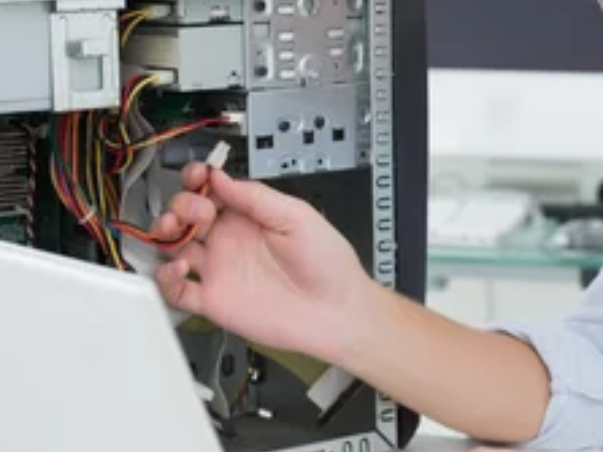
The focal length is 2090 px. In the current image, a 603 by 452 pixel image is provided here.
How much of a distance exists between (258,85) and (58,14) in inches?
7.2

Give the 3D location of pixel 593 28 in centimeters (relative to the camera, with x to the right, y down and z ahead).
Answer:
(45, -30, 318)

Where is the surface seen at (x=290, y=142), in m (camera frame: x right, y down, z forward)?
(-0.01, -0.06, 1.55)

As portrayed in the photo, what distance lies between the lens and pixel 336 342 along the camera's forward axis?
60.4 inches

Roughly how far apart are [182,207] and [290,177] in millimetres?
116

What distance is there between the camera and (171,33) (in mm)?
1478

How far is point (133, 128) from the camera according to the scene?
1.52m

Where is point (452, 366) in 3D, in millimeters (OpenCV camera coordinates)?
(114, 106, 1566)

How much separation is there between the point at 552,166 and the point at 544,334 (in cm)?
171

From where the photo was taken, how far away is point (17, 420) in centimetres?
113

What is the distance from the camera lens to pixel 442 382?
1563 mm

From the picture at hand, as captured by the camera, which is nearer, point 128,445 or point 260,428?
point 128,445

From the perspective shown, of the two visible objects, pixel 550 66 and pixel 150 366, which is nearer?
pixel 150 366

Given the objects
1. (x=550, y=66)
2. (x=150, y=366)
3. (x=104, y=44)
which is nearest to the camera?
(x=150, y=366)

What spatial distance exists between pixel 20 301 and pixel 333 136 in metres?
0.57

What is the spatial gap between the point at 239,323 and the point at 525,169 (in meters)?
1.91

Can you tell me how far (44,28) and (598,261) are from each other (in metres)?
1.66

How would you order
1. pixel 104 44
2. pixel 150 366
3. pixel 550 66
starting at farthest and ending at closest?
1. pixel 550 66
2. pixel 104 44
3. pixel 150 366

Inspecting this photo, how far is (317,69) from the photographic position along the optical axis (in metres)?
1.55

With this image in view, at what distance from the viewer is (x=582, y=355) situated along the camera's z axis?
1.64 m

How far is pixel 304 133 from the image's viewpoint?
1.55 meters

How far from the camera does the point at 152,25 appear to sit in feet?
4.87
